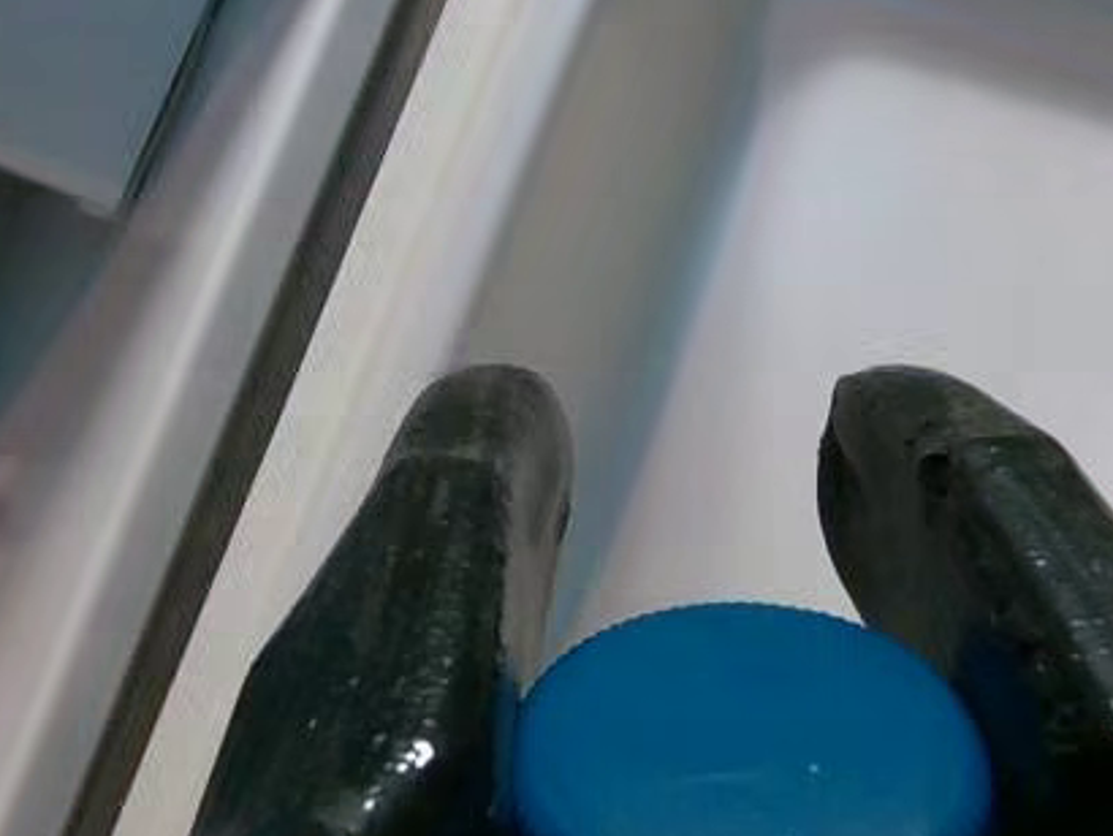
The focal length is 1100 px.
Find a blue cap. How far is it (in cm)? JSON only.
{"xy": [753, 785], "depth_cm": 6.0}
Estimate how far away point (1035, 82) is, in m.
0.207
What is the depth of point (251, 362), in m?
0.266
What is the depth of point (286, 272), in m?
0.268
